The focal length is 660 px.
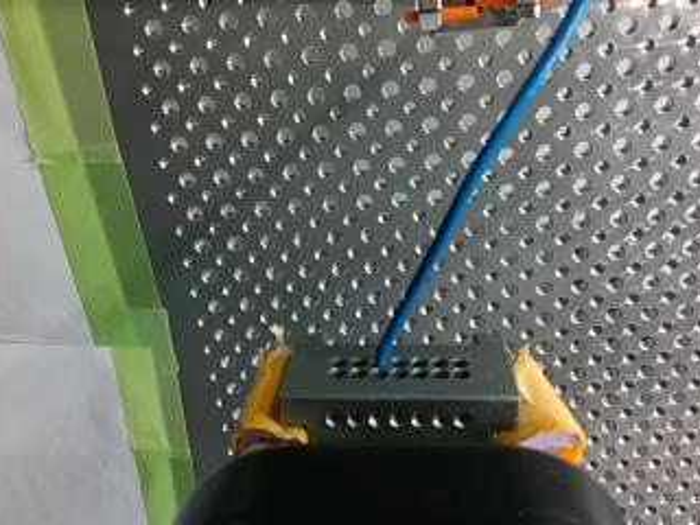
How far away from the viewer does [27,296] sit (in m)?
0.426

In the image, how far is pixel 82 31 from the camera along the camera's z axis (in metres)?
0.359

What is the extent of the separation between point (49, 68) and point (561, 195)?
0.286 meters

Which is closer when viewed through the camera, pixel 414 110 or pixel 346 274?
pixel 414 110

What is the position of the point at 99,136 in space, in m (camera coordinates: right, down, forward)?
(-0.139, -0.070, 0.380)

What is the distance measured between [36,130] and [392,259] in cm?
21.2

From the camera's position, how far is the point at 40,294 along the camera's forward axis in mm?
424

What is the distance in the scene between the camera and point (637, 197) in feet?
1.175

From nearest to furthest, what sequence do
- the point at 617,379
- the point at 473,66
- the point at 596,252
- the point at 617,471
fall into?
the point at 473,66 → the point at 596,252 → the point at 617,379 → the point at 617,471

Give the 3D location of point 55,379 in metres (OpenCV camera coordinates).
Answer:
(-0.195, 0.078, 0.450)

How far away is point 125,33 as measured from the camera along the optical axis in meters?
0.356

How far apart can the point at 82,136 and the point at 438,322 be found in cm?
23.1

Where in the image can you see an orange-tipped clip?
[467, 12]

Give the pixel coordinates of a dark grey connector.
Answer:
(401, 381)

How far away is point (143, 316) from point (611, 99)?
0.302 metres

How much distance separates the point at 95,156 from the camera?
15.14 inches

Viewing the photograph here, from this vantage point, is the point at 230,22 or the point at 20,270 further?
the point at 20,270

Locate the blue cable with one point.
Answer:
(477, 171)

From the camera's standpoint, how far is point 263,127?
14.40 inches

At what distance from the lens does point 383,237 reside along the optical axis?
1.251 ft
